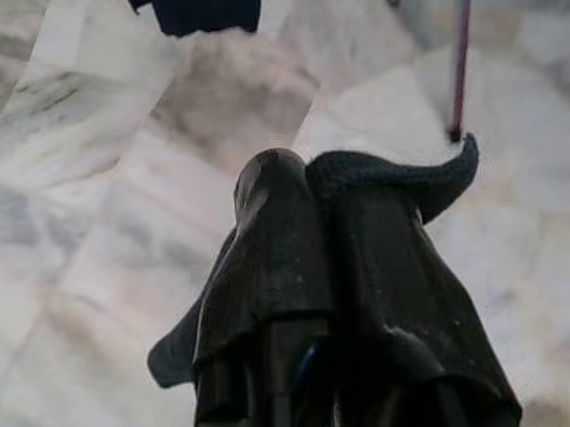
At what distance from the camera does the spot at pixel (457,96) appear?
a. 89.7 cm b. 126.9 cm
a. 89.7 cm
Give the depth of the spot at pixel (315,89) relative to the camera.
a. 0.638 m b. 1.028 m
b. 1.028 m
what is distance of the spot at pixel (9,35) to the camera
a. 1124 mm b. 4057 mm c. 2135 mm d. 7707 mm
a. 1124 mm
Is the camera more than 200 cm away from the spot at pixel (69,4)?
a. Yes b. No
b. No
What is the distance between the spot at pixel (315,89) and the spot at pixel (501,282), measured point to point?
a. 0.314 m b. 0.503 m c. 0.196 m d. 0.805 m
b. 0.503 m
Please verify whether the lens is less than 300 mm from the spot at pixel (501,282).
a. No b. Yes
a. No
